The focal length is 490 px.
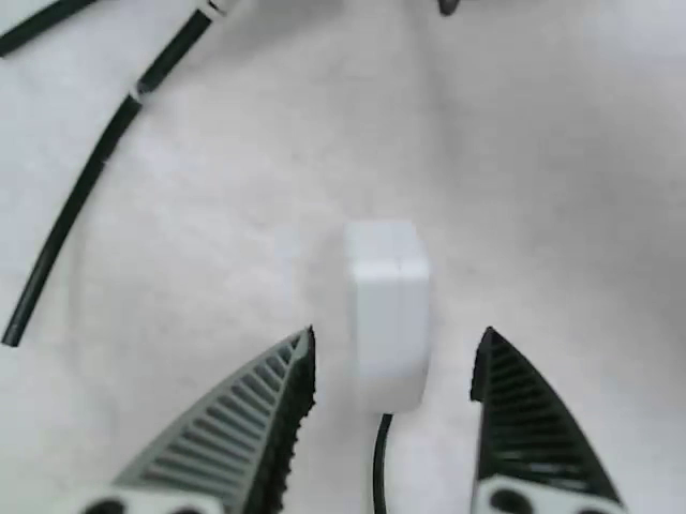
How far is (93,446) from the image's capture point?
175 mm

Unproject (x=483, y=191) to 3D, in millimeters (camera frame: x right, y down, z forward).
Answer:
(41, -16, 133)

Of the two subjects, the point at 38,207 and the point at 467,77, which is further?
the point at 38,207

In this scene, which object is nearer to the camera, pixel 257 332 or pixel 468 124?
pixel 468 124

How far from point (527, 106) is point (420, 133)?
0.03 metres

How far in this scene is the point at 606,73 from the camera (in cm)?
12.1

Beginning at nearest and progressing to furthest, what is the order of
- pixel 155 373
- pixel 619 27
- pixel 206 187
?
pixel 619 27, pixel 206 187, pixel 155 373

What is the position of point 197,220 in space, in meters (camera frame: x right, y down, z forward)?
(-0.040, -0.009, 0.145)

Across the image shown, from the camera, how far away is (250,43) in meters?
0.13

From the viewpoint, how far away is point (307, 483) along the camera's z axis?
0.17m

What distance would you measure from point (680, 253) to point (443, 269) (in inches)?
2.46

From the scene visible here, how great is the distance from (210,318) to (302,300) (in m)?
0.03

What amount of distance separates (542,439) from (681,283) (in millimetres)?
75

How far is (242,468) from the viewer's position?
0.09 meters

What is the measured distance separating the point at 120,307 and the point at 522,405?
4.81 inches

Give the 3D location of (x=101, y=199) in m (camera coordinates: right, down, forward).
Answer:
(-0.069, -0.015, 0.147)

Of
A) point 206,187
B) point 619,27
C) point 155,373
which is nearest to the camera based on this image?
point 619,27

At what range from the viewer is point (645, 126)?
0.12m

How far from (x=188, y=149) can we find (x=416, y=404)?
0.10 metres

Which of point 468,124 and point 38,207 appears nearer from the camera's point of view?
point 468,124

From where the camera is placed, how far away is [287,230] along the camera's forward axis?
0.468 feet

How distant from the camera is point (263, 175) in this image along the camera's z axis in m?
0.14

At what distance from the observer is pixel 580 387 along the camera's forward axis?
0.477 feet
